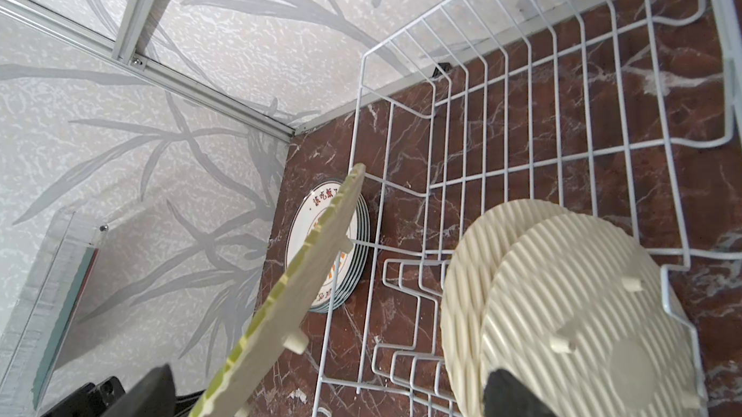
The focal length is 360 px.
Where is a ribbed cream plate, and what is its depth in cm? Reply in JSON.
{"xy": [581, 332], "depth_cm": 21.0}
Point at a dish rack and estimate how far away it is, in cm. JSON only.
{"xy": [521, 55], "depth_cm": 43.7}
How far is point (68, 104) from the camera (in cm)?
68.1
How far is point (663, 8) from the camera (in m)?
0.331
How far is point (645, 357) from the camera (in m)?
0.217
